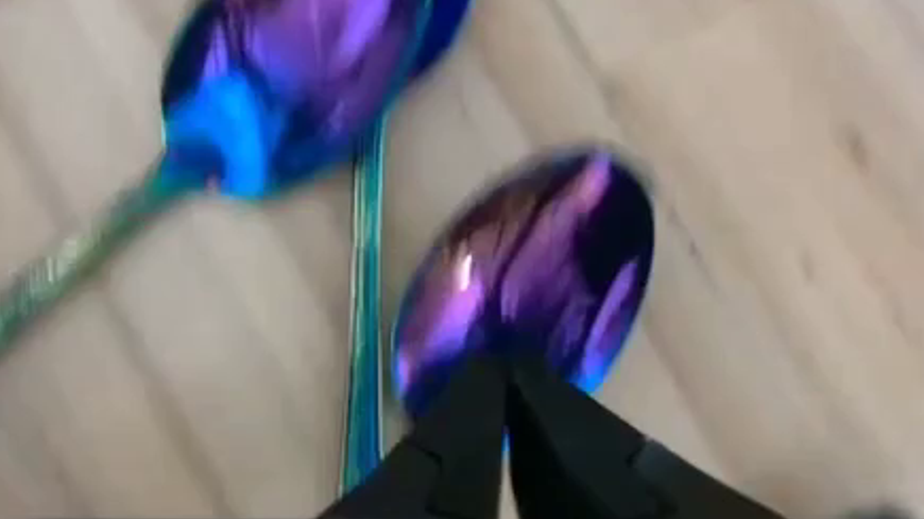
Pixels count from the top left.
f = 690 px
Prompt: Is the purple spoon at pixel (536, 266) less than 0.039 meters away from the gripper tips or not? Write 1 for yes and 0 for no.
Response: 1

